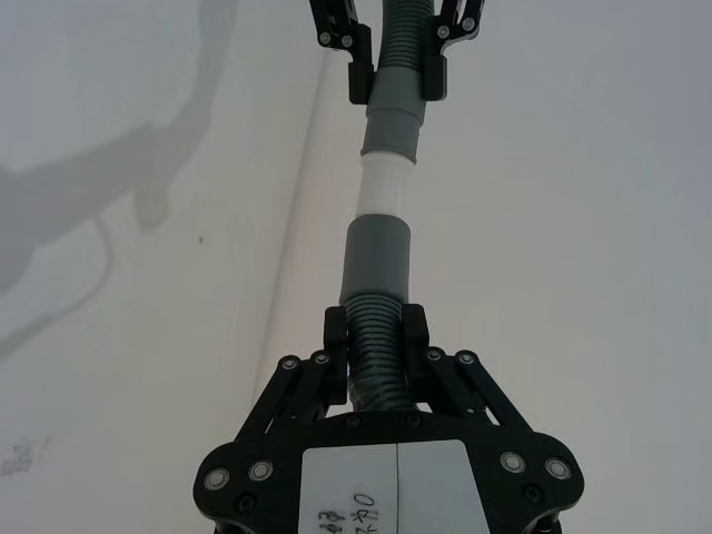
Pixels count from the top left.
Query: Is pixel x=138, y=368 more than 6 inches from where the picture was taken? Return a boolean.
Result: True
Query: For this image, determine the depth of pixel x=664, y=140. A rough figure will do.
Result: 17 inches.
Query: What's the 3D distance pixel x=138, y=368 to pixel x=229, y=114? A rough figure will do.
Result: 7 inches.
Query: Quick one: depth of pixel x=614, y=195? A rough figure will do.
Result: 17 inches.
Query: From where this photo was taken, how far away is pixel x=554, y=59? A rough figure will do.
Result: 17 inches.
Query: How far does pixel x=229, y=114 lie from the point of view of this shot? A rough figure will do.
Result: 12 inches.
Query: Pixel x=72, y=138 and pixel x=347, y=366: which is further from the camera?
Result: Pixel x=72, y=138.
